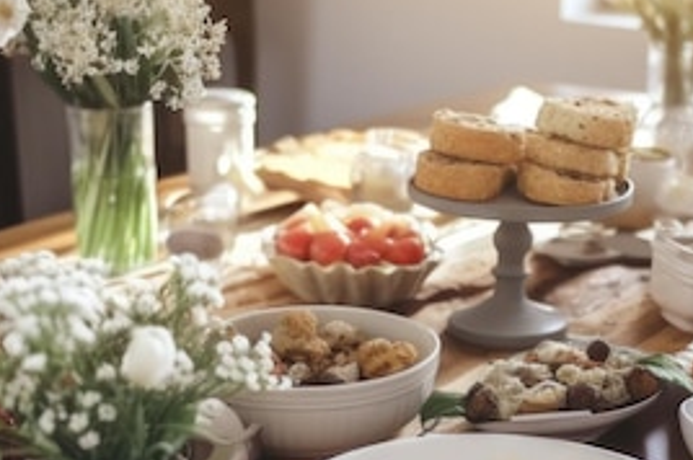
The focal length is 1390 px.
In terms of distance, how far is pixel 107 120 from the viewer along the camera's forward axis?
5.33 feet

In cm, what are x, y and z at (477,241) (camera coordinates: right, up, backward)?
(18, -2, -190)

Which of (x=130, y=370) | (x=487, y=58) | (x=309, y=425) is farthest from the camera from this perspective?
(x=487, y=58)

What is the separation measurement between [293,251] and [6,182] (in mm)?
2433

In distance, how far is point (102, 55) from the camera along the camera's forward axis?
1545 mm

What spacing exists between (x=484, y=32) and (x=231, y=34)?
2.37 feet

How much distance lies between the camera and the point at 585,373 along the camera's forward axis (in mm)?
1287

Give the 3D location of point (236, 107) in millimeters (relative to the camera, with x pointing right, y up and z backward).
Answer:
(-150, 168, -1935)

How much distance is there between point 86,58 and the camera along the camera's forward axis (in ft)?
4.98

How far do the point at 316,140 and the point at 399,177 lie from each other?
1.18 ft

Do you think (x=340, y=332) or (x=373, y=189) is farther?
(x=373, y=189)

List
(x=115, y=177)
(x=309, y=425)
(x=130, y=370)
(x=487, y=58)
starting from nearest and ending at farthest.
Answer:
(x=130, y=370) → (x=309, y=425) → (x=115, y=177) → (x=487, y=58)

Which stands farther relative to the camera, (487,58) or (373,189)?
(487,58)

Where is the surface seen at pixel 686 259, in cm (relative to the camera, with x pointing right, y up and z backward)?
(38, -3, -154)

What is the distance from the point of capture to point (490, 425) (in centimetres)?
124

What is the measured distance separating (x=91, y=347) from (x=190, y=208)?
2.93ft

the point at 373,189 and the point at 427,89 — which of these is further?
the point at 427,89

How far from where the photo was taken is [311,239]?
163 cm

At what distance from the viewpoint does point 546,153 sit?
58.3 inches

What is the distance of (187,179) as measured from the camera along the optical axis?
211 centimetres

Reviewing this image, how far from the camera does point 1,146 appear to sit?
3.86m

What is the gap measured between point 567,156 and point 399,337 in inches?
11.0

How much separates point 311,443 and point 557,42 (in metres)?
2.47
